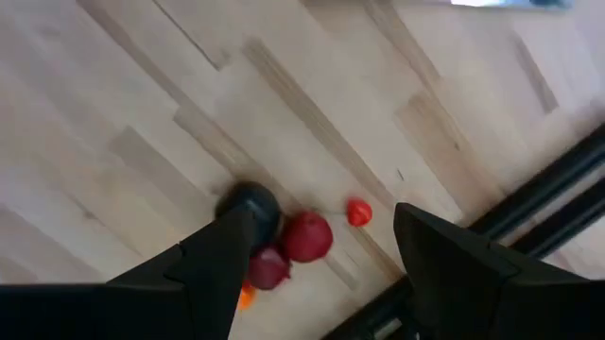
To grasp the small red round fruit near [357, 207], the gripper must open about 2.3 cm.
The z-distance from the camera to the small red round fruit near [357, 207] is 29.2 cm.
